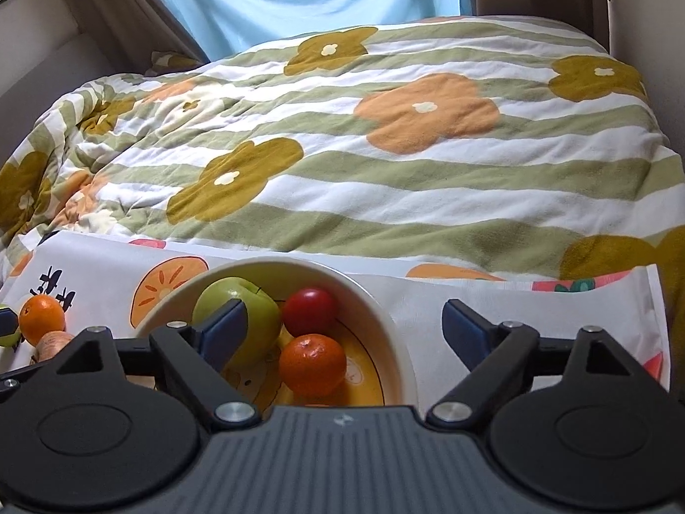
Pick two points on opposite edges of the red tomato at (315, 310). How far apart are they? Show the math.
Actual size ≈ 3.5 cm
Opposite edges: (281, 315), (339, 308)
Size in pixels = √((339 − 281)² + (315 − 308)²) = 58 px
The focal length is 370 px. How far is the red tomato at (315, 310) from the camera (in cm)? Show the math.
Distance = focal length × actual size / size in pixels = 370 × 3.5 / 58 = 22.3 cm
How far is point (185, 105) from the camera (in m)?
1.037
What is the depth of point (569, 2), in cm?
89.8
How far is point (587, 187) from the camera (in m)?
0.451
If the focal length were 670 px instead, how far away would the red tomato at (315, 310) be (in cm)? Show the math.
Distance = focal length × actual size / size in pixels = 670 × 3.5 / 58 = 40.4 cm
